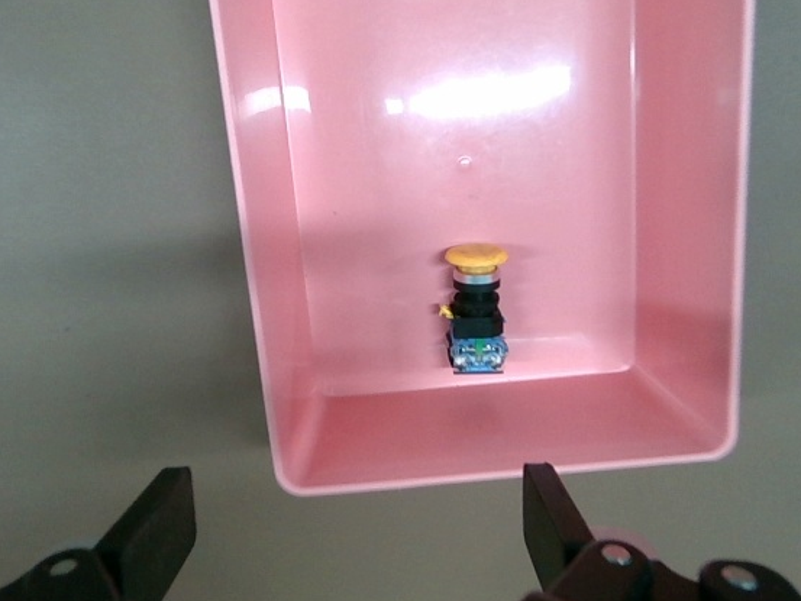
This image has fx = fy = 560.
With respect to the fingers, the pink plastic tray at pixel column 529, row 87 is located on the right.
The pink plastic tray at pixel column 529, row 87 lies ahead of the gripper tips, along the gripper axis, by 199 mm.
